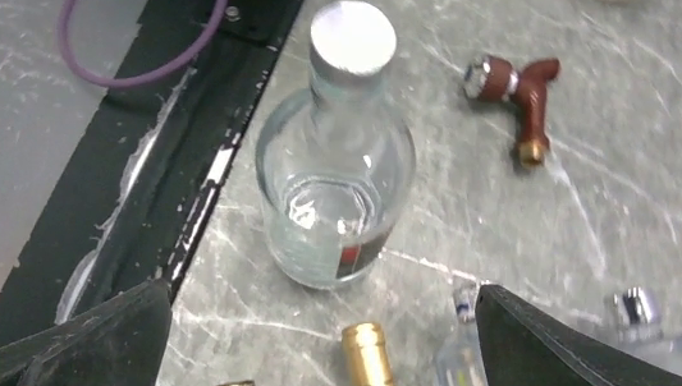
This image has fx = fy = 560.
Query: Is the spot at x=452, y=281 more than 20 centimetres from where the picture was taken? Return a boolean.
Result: True
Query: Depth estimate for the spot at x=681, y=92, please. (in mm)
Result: The spot at x=681, y=92 sits about 516 millimetres away.
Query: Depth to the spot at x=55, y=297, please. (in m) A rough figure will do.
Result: It's 0.40 metres away.
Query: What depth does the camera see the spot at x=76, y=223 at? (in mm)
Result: 422 millimetres.
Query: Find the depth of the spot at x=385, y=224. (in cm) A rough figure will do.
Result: Around 32 centimetres.
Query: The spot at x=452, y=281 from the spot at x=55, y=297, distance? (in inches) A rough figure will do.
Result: About 12 inches, straight-line.
